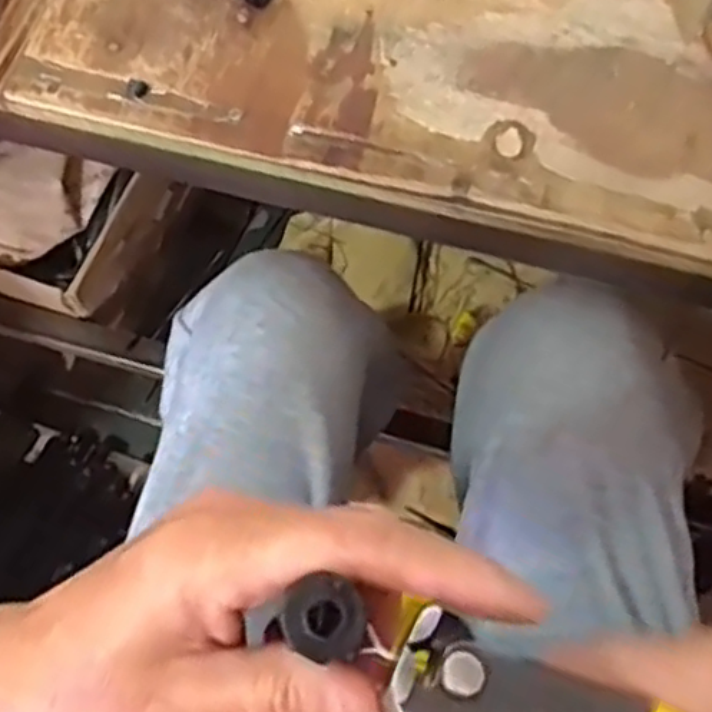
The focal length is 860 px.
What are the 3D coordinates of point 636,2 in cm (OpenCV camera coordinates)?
(15.5, -19.5, 46.6)

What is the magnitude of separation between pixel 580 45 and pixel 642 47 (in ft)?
0.106

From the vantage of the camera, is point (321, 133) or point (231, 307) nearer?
point (321, 133)

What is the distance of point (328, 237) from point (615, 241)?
798 millimetres

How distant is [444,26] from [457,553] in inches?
13.70

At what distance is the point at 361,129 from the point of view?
452 millimetres

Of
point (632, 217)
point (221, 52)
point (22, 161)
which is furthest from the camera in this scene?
point (22, 161)

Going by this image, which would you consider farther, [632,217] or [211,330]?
[211,330]

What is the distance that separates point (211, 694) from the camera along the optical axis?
0.223m

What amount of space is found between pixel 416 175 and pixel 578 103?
9.7 cm

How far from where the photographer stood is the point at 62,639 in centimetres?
23.4

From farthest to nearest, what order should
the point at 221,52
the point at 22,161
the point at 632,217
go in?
the point at 22,161
the point at 221,52
the point at 632,217

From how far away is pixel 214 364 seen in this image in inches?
19.39

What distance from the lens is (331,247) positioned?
1196mm

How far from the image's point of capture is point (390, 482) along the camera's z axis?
3.465ft

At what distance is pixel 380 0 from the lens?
0.478 metres

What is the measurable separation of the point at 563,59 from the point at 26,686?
1.280 ft

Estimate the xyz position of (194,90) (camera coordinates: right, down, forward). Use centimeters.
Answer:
(-8.9, -14.5, 46.2)

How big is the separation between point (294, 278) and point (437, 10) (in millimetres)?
174

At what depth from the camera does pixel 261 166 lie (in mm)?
451

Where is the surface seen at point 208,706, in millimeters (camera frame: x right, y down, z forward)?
(-37, 88, 223)

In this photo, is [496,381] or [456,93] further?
[496,381]

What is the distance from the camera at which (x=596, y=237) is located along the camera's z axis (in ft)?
1.395
